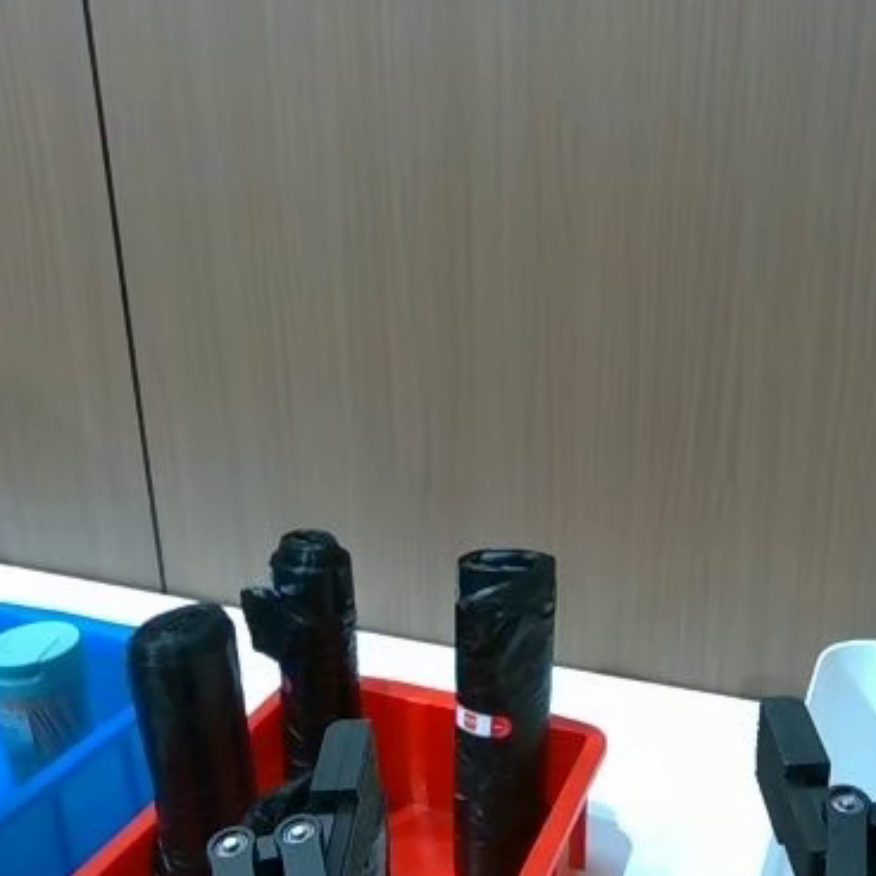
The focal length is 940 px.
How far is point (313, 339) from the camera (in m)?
0.64
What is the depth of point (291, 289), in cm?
63.3
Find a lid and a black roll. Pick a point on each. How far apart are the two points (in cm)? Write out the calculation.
Lid: pixel (17, 655), depth ≈ 49.7 cm
Black roll: pixel (505, 608), depth ≈ 41.5 cm
Difference in the image plane ≈ 26.7 cm
Depth difference = 49.7 - 41.5 = 8.2 cm
Straight-line distance = sqrt(difference in the image plane^2 + depth difference^2) = sqrt(26.7^2 + 8.2^2) = 27.9 cm
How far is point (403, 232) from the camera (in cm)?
59.5
